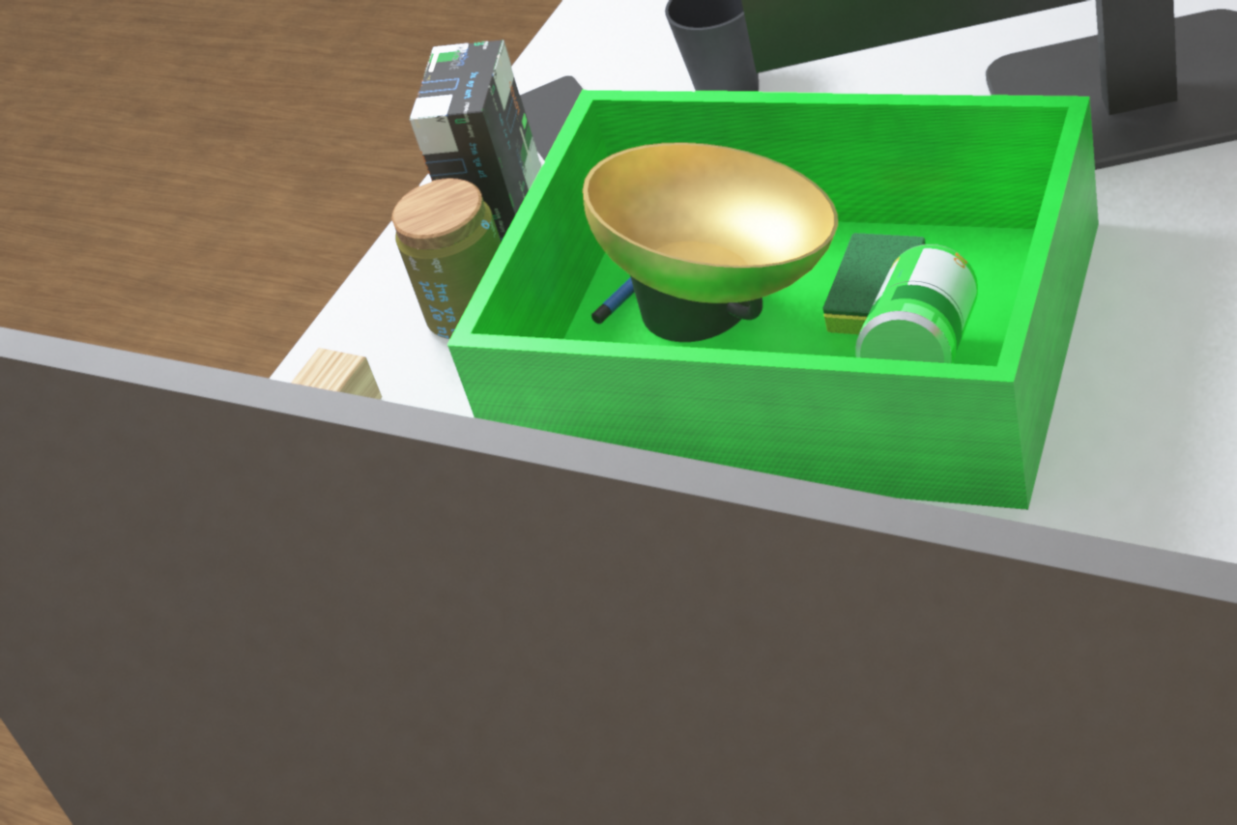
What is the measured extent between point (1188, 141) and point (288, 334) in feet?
5.33

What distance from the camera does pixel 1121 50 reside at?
1.62 meters

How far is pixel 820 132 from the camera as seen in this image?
1589 mm

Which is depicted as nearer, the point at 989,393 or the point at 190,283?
the point at 989,393

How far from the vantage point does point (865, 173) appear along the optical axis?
5.262 feet

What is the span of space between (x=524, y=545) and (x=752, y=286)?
45.7cm

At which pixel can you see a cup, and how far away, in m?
[713,43], 1.736 m

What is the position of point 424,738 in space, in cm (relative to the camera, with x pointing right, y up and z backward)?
(-11.3, -18.9, -120.1)

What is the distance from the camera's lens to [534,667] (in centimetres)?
108.6

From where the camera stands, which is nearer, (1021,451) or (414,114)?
(1021,451)

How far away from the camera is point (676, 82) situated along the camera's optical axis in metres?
1.84

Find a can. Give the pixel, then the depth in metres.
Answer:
(921, 307), 1.402 metres

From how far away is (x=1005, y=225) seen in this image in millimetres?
1597

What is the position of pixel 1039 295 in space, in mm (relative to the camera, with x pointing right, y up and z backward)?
(280, 78, -1373)

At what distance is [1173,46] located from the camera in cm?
162.0

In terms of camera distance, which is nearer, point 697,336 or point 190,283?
point 697,336

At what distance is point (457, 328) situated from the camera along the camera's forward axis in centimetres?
146.8

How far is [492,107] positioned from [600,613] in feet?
2.29

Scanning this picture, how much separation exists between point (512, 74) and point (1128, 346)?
544mm
